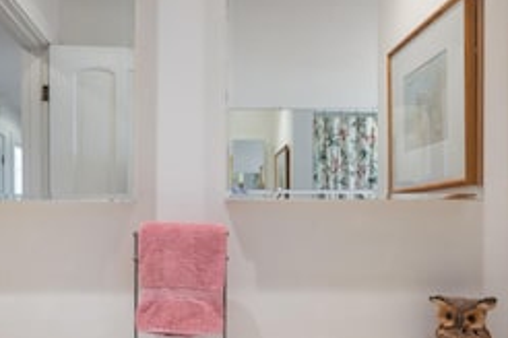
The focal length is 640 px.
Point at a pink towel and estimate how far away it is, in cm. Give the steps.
Position in the image: (180, 279)
Edge pixels: (180, 334), (182, 223)
Size in the image = √((182 − 180)² + (334 − 223)²) = 111 px
Real size ≈ 18.4 cm
Distance from the camera = focal length × real size / size in the image = 640 × 18.4 / 111 = 106.1 cm
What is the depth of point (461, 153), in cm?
111.8
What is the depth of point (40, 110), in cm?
112.8
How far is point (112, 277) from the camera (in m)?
1.148
